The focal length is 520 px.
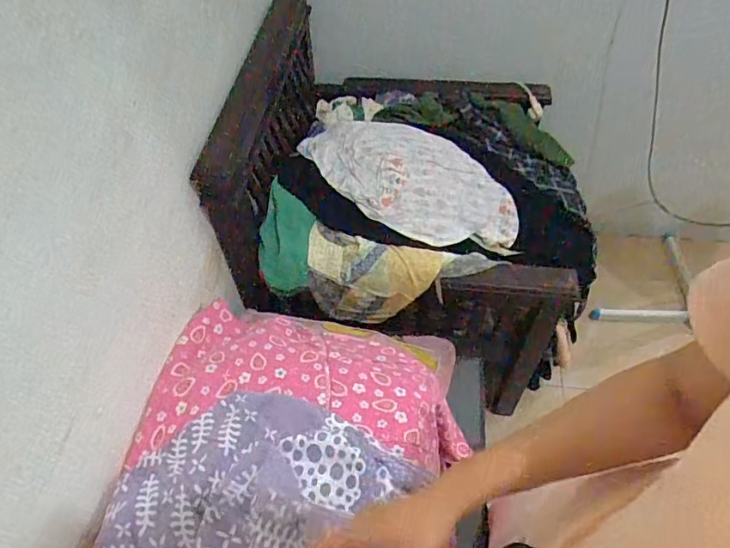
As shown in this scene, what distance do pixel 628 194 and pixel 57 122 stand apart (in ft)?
4.728

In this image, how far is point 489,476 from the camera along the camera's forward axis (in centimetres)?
43.4

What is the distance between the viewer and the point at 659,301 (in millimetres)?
1521

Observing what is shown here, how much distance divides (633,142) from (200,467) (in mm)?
1315

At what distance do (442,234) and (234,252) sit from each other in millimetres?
409

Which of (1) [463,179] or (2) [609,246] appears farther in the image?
(2) [609,246]

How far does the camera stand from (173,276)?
862 mm

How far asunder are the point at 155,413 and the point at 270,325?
215mm

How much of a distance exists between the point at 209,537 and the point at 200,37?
76.0cm

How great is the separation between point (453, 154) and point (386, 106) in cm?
25.7

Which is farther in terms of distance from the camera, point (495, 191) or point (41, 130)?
point (495, 191)

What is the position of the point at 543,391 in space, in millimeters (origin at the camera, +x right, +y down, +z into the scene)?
(488, 321, 1424)

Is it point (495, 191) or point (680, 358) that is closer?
point (680, 358)

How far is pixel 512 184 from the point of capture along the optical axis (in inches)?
45.41

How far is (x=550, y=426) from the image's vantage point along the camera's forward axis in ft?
1.417

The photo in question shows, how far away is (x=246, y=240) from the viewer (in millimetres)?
970

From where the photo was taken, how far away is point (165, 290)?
2.803ft

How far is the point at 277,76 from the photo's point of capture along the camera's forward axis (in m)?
1.194

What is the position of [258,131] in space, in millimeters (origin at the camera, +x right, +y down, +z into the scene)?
(-206, -273, 1000)

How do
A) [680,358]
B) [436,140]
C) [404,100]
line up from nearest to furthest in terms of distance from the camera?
[680,358], [436,140], [404,100]

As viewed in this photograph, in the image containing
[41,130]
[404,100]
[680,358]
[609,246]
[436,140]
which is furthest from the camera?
[609,246]

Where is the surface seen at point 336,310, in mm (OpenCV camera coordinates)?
(-56, 71, 1018)

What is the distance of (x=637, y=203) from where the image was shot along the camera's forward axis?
1.542 metres
